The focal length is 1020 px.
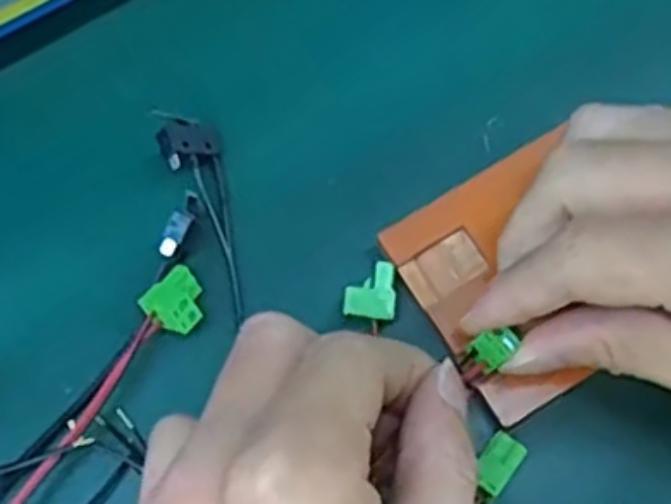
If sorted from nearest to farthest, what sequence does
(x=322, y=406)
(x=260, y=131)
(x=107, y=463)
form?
1. (x=322, y=406)
2. (x=107, y=463)
3. (x=260, y=131)

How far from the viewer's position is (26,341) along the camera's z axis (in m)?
0.326

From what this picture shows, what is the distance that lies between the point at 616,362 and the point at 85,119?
0.189 meters

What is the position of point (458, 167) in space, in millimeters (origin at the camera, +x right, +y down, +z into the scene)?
(42, -29, 347)

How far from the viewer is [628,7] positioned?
0.357 metres

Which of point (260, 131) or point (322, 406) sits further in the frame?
point (260, 131)

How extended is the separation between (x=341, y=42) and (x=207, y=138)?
0.063 m

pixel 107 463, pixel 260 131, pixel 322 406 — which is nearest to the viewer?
pixel 322 406

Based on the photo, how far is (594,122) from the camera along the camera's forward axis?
0.286 m

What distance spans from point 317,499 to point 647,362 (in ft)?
0.361

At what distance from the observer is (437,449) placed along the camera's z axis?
260 millimetres

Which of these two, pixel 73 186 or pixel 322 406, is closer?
pixel 322 406

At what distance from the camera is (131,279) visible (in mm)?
332

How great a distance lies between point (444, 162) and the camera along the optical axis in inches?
13.74

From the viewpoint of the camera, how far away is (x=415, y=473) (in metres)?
0.255

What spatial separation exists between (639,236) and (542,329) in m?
0.050

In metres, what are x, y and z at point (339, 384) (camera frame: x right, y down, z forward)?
(0.001, 0.032, 0.242)

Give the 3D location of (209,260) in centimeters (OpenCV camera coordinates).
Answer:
(-4.0, 0.3, 32.6)

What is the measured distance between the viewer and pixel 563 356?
285mm

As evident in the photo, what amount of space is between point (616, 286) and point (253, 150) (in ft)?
0.472

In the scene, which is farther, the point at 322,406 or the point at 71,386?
the point at 71,386

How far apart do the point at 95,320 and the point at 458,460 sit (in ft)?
0.433

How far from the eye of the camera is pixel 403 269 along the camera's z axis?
0.320 metres
